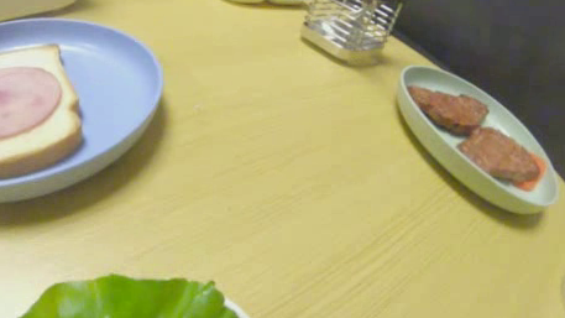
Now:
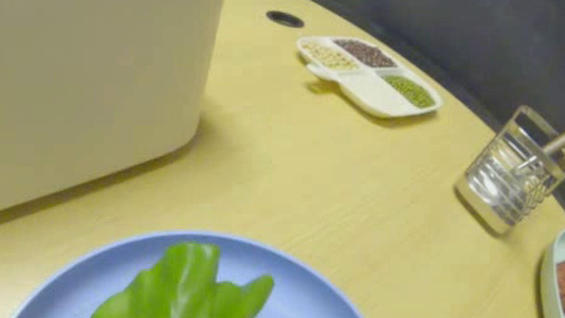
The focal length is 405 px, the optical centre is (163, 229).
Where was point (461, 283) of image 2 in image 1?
[289, 81]
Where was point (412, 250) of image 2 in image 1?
[236, 59]
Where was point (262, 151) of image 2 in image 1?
[124, 15]
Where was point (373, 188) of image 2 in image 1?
[211, 31]
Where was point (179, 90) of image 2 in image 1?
out of view
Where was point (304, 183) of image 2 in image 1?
[150, 27]
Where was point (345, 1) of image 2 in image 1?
out of view
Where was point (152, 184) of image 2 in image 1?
hidden
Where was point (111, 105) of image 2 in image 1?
out of view
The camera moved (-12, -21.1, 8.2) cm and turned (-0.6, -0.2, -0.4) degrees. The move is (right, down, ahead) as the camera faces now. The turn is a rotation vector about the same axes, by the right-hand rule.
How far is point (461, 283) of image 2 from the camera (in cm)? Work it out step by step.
In image 1: (289, 81)
Lens distortion: too large to triangulate
Depth by eye ~ 26.0 cm
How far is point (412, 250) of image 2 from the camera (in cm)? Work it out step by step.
In image 1: (236, 59)
Lens distortion: too large to triangulate
Depth by eye ~ 27.3 cm
